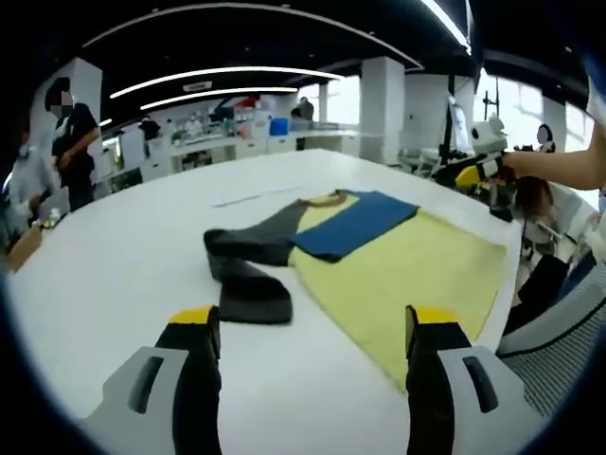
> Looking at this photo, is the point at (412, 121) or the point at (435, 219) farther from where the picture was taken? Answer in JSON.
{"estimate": "point at (412, 121)"}
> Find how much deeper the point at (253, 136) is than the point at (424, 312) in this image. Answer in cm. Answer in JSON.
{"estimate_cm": 217.0}
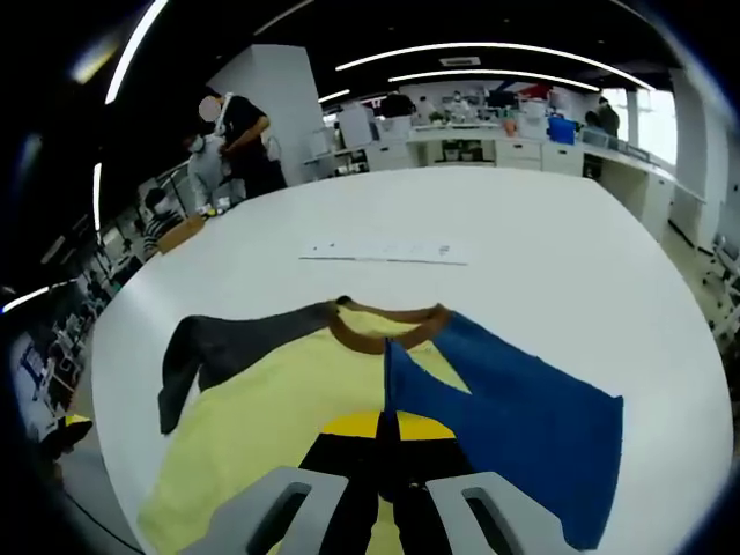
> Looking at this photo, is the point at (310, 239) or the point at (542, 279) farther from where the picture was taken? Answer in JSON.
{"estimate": "point at (310, 239)"}
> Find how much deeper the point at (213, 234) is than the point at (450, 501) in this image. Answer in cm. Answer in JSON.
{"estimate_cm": 77.0}
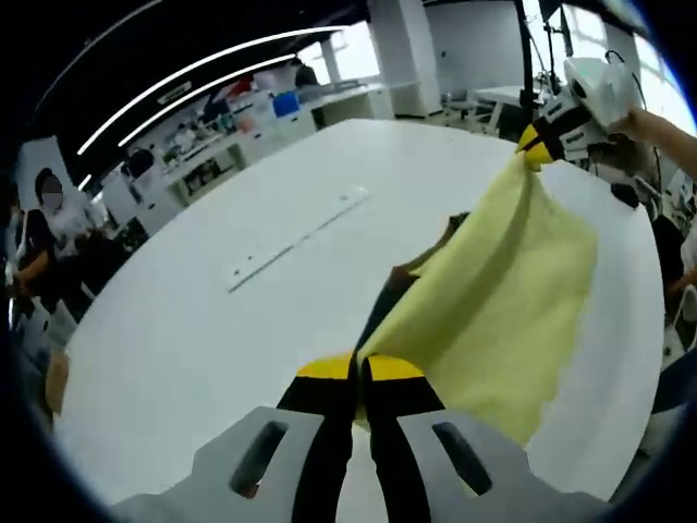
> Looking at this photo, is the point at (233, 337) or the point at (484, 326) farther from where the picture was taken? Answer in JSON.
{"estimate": "point at (233, 337)"}
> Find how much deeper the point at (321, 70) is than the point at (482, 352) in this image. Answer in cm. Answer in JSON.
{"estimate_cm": 402.2}
